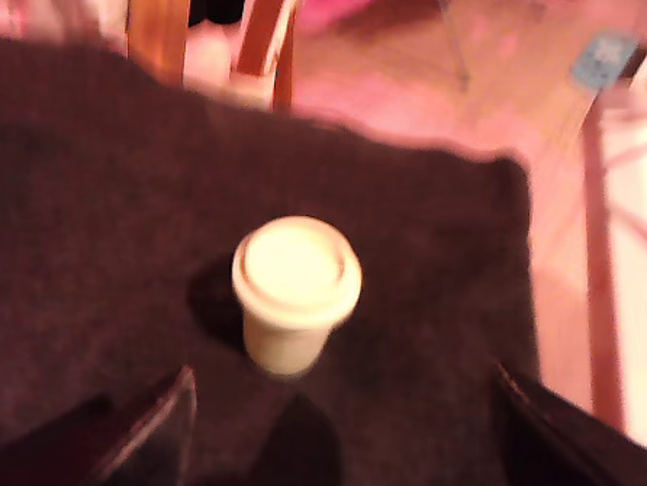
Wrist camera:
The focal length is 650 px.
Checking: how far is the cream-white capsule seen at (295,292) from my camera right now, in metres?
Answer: About 0.174 m
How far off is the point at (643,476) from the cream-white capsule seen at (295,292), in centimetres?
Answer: About 10.9 cm
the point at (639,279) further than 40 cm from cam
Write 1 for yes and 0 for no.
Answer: 0
